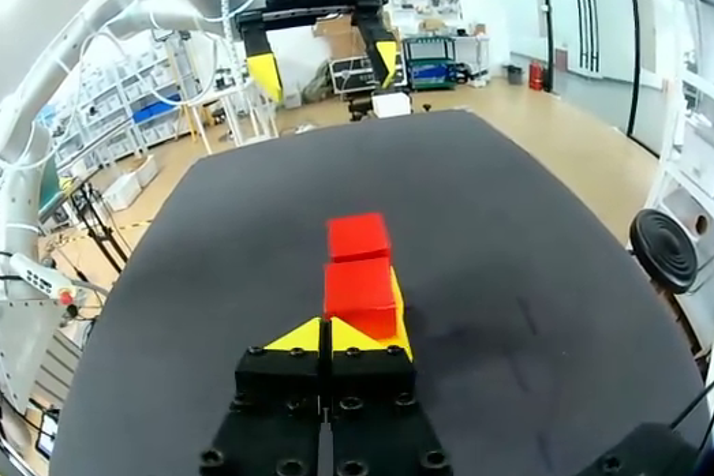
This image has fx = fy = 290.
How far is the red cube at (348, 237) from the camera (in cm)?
15.5
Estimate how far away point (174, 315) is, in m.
0.271
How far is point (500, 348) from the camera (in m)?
0.187
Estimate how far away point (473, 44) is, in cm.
346.8
